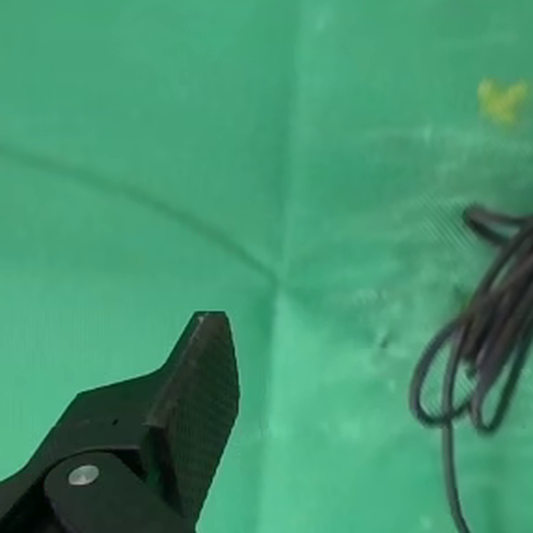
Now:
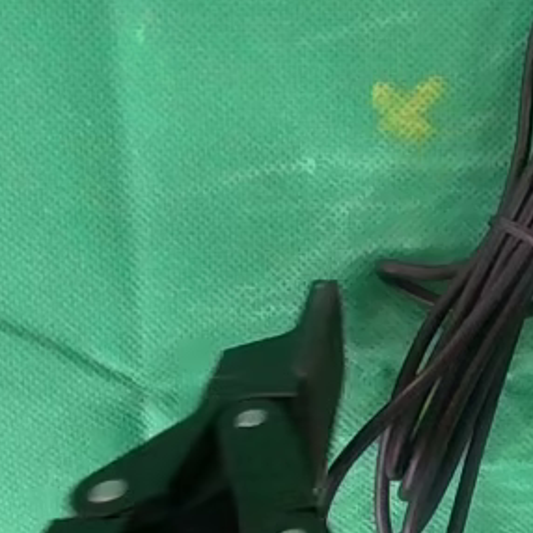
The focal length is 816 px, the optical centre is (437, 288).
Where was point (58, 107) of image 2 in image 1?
[254, 66]
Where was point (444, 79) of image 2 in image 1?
[528, 85]
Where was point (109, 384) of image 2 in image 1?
[255, 274]
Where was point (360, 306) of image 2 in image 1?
[443, 239]
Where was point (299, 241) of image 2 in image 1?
[409, 187]
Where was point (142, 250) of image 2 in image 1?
[296, 178]
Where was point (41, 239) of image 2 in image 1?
[224, 160]
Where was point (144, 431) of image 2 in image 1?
[274, 313]
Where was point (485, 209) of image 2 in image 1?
out of view
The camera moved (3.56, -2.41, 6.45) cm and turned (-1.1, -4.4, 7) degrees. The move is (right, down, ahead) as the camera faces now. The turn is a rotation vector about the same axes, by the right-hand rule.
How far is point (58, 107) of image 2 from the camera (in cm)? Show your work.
Same point in image 1: (254, 66)
Lens distortion: small
Without the rotation = (254, 66) rotated by (1.1, 4.4, -7) degrees = (292, 73)
Disparity in x = 292 - 58 = 234 px
Pixels from centre = 292 - 437 = -145 px
Depth = (focal length * move right - pixels from centre * move ahead) / disparity = (816 * 3.56 - (-145) * 6.45) / 234 = (2904.96 - (-935.25)) / 234 = 3840.21 / 234 = 16.4 cm
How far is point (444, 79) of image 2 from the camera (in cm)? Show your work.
Same point in image 1: (528, 85)
Lens distortion: small
Without the rotation = (528, 85) rotated by (1.1, 4.4, -7) degrees = (566, 52)
Disparity in x = 566 - 444 = 122 px
Pixels from centre = 566 - 437 = 129 px
Depth = (focal length * move right - pixels from centre * move ahead) / disparity = (816 * 3.56 - 129 * 6.45) / 122 = (2904.96 - 832.05) / 122 = 2072.91 / 122 = 17.0 cm
